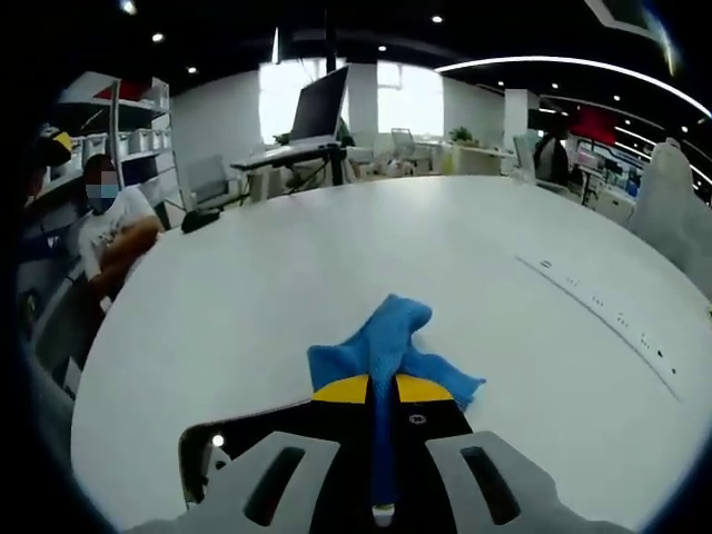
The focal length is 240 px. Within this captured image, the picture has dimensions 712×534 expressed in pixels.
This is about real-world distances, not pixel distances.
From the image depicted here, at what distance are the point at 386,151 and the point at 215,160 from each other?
10.135 ft

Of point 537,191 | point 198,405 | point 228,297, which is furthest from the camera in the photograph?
point 537,191

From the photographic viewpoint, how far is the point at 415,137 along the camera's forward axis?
4355mm

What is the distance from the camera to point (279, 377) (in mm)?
136

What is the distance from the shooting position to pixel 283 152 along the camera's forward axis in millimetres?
491

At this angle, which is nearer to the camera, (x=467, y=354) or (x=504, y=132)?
(x=467, y=354)

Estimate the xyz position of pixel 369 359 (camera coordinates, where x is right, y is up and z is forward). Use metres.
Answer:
(-0.001, -0.045, 0.116)

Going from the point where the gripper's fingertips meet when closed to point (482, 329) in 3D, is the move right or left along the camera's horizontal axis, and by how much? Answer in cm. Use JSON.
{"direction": "right", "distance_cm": 7.4}

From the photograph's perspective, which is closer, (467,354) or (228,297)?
(467,354)

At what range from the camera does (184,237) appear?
1.213 feet

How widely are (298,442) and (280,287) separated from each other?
18.1cm

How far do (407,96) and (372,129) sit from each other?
1.153 meters

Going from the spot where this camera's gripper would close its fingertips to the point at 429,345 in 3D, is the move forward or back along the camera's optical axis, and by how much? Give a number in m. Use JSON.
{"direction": "forward", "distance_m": 0.029}

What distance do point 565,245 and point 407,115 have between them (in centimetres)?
501.5

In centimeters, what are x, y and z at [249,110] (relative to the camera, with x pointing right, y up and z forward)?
(-211.8, 283.4, 293.2)

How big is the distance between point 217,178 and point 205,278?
8.949ft

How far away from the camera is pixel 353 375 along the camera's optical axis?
0.399 feet

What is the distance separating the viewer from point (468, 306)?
0.616ft

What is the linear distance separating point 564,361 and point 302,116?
0.915 m

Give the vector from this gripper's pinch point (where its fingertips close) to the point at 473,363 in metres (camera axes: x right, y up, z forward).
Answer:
(0.057, -0.005, 0.012)

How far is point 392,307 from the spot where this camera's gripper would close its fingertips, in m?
0.037

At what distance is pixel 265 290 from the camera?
215mm

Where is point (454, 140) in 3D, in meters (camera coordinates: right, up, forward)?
(1.418, 2.285, 3.388)

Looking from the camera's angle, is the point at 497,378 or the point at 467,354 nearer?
the point at 497,378

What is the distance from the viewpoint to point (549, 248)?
0.273 m

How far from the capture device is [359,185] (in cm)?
57.4

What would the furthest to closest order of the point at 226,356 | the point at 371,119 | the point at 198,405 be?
1. the point at 371,119
2. the point at 226,356
3. the point at 198,405
